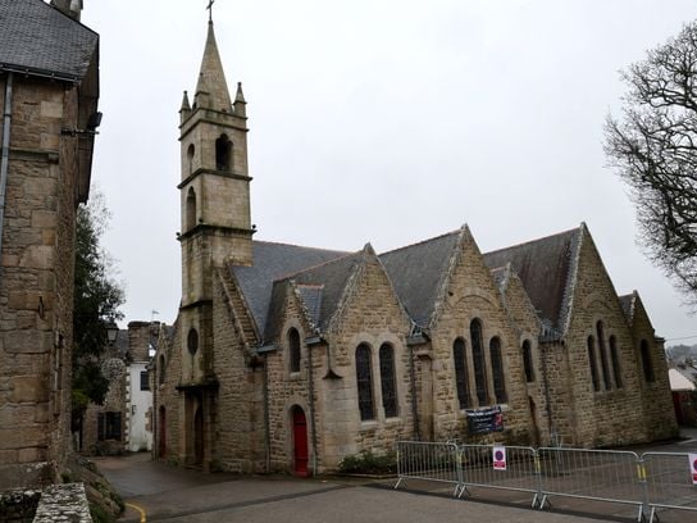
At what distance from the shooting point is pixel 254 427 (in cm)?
1914

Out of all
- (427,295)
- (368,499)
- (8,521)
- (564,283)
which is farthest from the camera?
(564,283)

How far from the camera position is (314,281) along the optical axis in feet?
64.7

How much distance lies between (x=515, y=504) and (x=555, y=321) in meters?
12.8

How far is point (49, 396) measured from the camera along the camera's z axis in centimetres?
903

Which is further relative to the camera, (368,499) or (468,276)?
(468,276)

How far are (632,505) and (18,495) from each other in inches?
428

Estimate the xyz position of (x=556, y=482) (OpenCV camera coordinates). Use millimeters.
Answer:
(4896, 5198, 13273)

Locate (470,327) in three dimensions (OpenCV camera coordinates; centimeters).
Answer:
(434, 234, 2002)

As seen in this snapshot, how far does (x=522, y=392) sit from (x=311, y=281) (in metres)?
8.73

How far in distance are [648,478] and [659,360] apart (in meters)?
14.6

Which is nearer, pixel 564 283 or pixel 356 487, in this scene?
pixel 356 487

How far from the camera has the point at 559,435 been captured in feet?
69.9

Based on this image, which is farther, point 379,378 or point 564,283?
point 564,283

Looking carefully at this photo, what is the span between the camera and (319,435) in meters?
16.6

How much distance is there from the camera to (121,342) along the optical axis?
3893 cm

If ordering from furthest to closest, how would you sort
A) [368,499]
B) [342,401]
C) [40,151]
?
[342,401] > [368,499] > [40,151]

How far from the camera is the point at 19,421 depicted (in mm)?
8727

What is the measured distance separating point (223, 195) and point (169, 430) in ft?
36.8

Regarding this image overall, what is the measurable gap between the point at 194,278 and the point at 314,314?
7.26 meters

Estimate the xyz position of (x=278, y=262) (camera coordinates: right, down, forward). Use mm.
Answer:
(-2962, 28, 23877)

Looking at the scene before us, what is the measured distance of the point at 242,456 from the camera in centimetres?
1944

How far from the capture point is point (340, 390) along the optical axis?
16.5 metres
